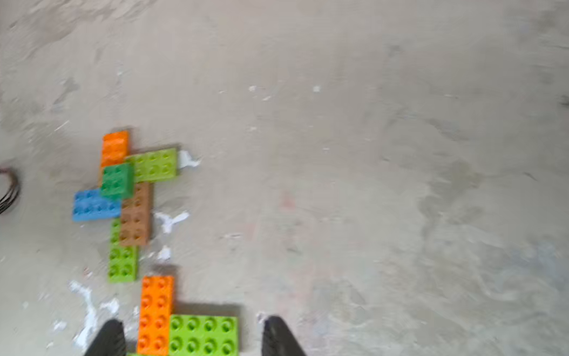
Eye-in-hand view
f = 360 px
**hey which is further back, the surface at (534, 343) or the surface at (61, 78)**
The surface at (61, 78)

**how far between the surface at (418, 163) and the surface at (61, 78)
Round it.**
0.47 m

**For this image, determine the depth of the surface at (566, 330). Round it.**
0.34 m

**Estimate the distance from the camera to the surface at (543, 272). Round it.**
0.35 m

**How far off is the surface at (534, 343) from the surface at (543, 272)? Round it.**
0.05 m

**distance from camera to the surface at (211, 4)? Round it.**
0.47 m

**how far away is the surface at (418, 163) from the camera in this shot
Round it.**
0.38 m

